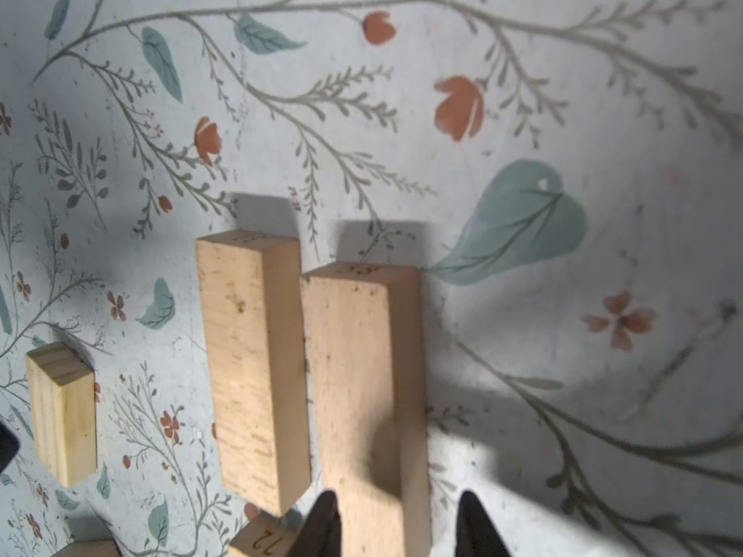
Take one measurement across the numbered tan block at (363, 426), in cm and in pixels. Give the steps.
Real size ≈ 2.7 cm
Edges: (317, 429), (425, 424)
Size in pixels = √((425 − 317)² + (429 − 424)²) = 108 px
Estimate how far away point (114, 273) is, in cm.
16.6
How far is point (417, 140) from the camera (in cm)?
9.2
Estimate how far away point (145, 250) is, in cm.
15.2
